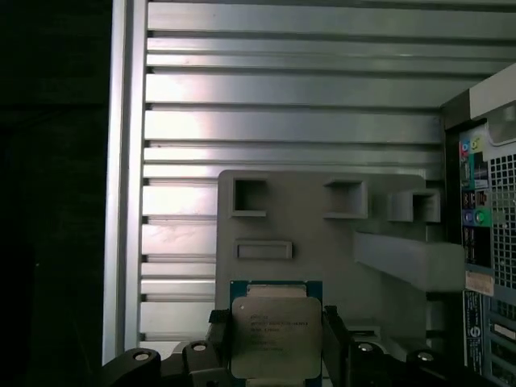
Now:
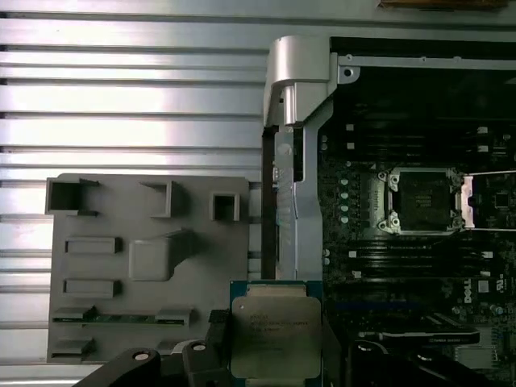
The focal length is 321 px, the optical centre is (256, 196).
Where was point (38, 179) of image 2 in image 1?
[194, 176]
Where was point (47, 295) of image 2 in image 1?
[208, 304]
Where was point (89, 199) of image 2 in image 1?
[259, 199]
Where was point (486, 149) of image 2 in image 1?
out of view
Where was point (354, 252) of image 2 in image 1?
out of view
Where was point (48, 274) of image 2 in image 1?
[212, 281]
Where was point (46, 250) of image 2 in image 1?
[206, 255]
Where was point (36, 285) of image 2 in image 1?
[195, 294]
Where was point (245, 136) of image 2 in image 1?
[419, 131]
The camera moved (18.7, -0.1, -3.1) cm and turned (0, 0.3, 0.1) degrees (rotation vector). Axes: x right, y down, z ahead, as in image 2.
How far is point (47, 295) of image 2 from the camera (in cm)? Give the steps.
Match in image 1: (208, 304)
Lens distortion: small
Corrected for the turn = (208, 304) rotated by (0, -0.3, -0.1) degrees = (206, 304)
Disparity in x = 206 - 47 = 159 px
Pixels from centre = 206 - 256 = -50 px
Depth = (focal length · move right - pixels from centre · move ahead) / disparity = (321 · 18.7 - (-50) · (-3.1)) / 159 = (6002.7 - 155) / 159 = 5847.7 / 159 = 36.8 cm
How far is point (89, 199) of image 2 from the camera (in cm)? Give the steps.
Match in image 1: (259, 199)
Lens distortion: small
Corrected for the turn = (259, 199) rotated by (0, -0.3, -0.1) degrees = (257, 199)
Disparity in x = 257 - 89 = 168 px
Pixels from centre = 257 - 256 = 1 px
Depth = (focal length · move right - pixels from centre · move ahead) / disparity = (321 · 18.7 - 1 · (-3.1)) / 168 = (6002.7 - (-3.1)) / 168 = 6005.8 / 168 = 35.7 cm
